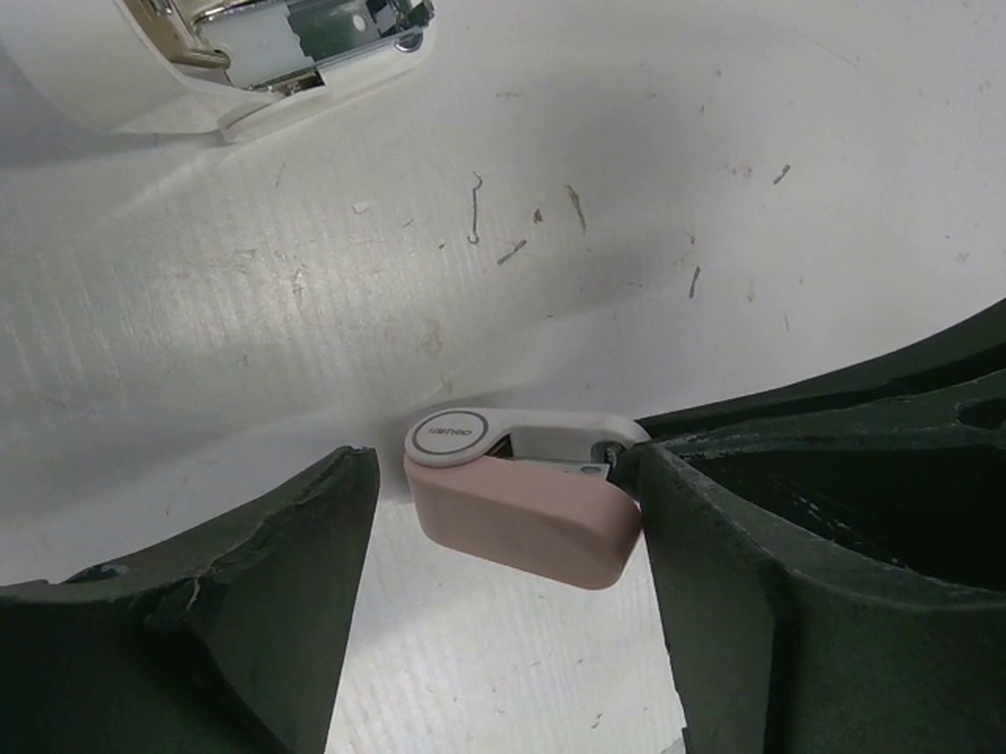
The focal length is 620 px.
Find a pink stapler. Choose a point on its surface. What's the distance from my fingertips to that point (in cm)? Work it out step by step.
Where the fingertips would meet: at (504, 458), depth: about 14.9 cm
Pink stapler: at (511, 487), depth: about 14.6 cm
Ahead = object depth - fingertip depth = 14.6 - 14.9 = -0.3 cm
Right of the fingertips: about 0.2 cm
Down from the fingertips: about 0.7 cm
Distance = sqrt(ahead^2 + right^2 + down^2) = sqrt((-0.3)^2 + 0.2^2 + 0.7^2) = 0.8 cm
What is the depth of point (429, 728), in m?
0.198
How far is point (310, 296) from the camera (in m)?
0.160
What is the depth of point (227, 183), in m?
0.146
